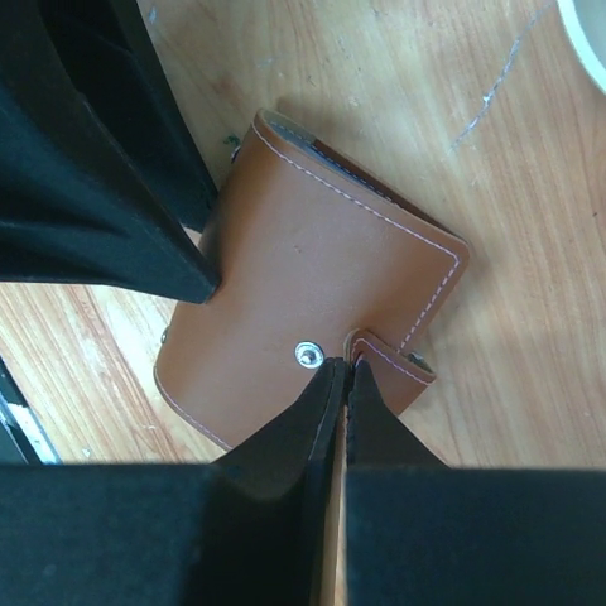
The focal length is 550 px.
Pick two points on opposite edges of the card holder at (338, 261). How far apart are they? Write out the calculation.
True span ≈ 6.6 cm
Edges: (212, 263), (415, 352)
Span in pixels = sqrt((415 - 212)^2 + (352 - 263)^2) = 222 px
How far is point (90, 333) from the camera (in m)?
0.221
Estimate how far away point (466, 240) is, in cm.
16.1
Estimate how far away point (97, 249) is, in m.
0.144
